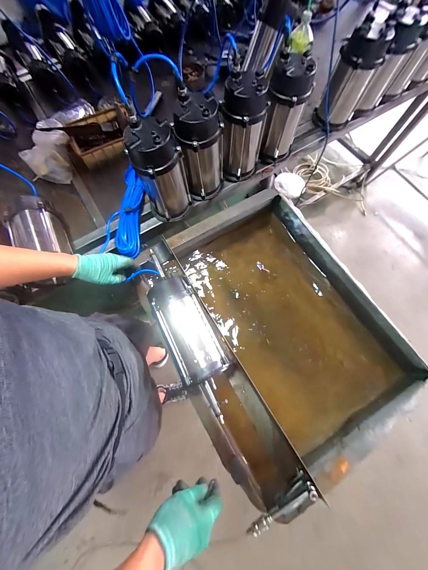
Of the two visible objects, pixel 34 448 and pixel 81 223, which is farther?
pixel 81 223

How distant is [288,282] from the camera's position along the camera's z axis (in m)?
0.837

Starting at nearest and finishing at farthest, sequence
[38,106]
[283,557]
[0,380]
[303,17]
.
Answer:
[0,380] < [303,17] < [38,106] < [283,557]

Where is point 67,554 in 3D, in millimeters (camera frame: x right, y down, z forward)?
(-687, 1264, 990)

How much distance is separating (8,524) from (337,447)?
2.078 feet

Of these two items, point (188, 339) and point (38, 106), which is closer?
point (188, 339)

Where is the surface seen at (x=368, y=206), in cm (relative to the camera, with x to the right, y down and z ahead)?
(116.4, -58.6, 158.6)

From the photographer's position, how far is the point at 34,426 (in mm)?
210

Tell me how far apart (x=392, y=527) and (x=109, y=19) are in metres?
2.617

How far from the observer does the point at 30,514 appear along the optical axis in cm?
17.7

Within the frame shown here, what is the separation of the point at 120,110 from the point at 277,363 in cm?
106.3

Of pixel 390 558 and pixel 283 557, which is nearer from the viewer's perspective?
pixel 390 558

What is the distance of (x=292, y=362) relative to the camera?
749 millimetres

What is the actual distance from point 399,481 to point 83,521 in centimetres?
189.2

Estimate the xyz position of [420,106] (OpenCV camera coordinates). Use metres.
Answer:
(1.092, -0.946, 1.119)

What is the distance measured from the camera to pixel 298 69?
1.732 feet

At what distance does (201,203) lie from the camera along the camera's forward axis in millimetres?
732

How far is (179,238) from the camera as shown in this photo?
0.684 metres

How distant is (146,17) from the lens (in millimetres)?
873

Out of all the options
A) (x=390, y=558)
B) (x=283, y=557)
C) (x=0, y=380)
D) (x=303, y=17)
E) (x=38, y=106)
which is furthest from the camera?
(x=283, y=557)

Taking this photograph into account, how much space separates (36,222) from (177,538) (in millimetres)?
757

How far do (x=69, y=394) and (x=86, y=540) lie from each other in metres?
1.424

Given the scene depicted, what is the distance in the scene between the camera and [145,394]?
1.516 ft
